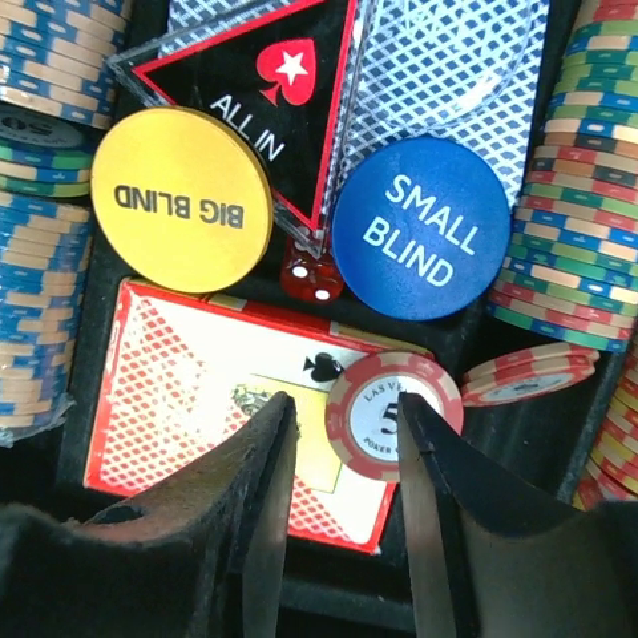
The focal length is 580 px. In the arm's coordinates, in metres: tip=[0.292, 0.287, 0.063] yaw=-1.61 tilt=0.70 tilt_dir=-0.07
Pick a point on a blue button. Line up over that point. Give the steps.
Blue button: at (420, 213)
Going straight down, the gripper lands at: (349, 388)
Offset right in the image ≈ 0.018 m
Offset up in the image ≈ 0.049 m
Image right, in the arm's axes = (cos(yaw), sin(yaw)) = (cos(-1.61), sin(-1.61)) = (-0.039, -0.999)
Image up, in the arm's axes = (-sin(yaw), cos(yaw)) = (0.999, -0.039)
Move = offset right × image right + offset up × image up = 0.018 × (-0.039, -0.999) + 0.049 × (0.999, -0.039) = (0.048, -0.020) m
New position = tip + move = (0.292, 0.287) + (0.048, -0.020) = (0.340, 0.267) m
Length of the move = √(0.048² + (-0.020)²) = 0.052 m
Lined up before moving (within 0.02 m)? 0.052 ≥ 0.02, so no
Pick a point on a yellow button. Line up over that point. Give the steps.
Yellow button: at (178, 178)
Going straight down, the gripper lands at: (349, 388)
Offset right in the image ≈ -0.042 m
Offset up in the image ≈ 0.056 m
Image right, in the arm's axes = (cos(yaw), sin(yaw)) = (cos(-1.61), sin(-1.61)) = (-0.039, -0.999)
Image up, in the arm's axes = (-sin(yaw), cos(yaw)) = (0.999, -0.039)
Move = offset right × image right + offset up × image up = -0.042 × (-0.039, -0.999) + 0.056 × (0.999, -0.039) = (0.058, 0.040) m
New position = tip + move = (0.292, 0.287) + (0.058, 0.040) = (0.350, 0.327) m
Length of the move = √(0.058² + 0.040²) = 0.070 m
Lined up before moving (within 0.02 m)? 0.070 ≥ 0.02, so no
